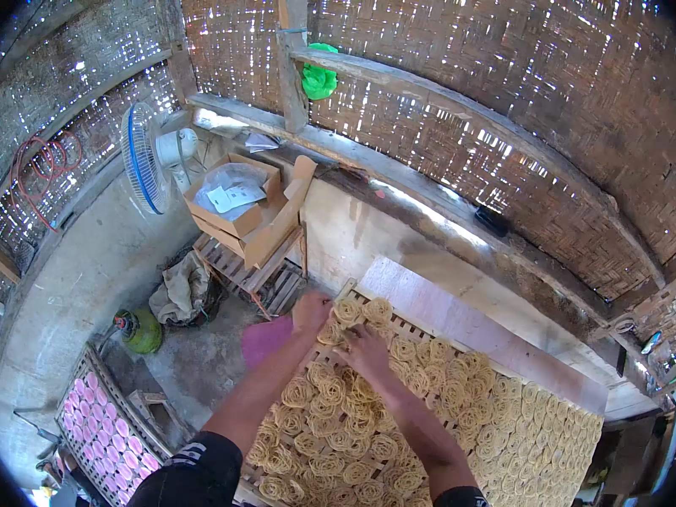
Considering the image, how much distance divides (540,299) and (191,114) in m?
1.565

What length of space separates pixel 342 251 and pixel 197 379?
3.212 feet

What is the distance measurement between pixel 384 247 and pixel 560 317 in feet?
2.247

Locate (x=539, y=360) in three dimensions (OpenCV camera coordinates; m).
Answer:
(0.622, 0.334, 0.571)

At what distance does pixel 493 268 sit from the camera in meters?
0.694

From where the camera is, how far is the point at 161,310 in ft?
3.667

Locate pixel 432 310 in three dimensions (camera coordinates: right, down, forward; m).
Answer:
(0.259, 0.157, 0.666)

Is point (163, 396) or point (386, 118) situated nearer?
point (386, 118)

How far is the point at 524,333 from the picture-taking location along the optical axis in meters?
0.715

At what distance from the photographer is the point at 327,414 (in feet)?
1.630

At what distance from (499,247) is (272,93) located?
2.908ft

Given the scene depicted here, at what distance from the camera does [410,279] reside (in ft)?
2.312

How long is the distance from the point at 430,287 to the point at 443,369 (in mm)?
238

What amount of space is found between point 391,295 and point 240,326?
89.2 centimetres

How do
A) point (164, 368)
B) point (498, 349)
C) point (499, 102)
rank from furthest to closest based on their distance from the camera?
point (164, 368) → point (498, 349) → point (499, 102)

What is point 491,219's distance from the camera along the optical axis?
639 mm

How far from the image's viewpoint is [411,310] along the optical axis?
26.10 inches

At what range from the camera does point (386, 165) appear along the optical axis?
28.00 inches

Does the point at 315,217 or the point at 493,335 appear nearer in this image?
the point at 493,335

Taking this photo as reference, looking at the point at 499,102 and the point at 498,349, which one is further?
the point at 498,349

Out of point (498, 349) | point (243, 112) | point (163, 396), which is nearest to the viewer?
point (498, 349)

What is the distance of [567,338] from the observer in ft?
1.917

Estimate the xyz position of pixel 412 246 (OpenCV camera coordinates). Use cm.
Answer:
(23.3, -2.0, 79.1)
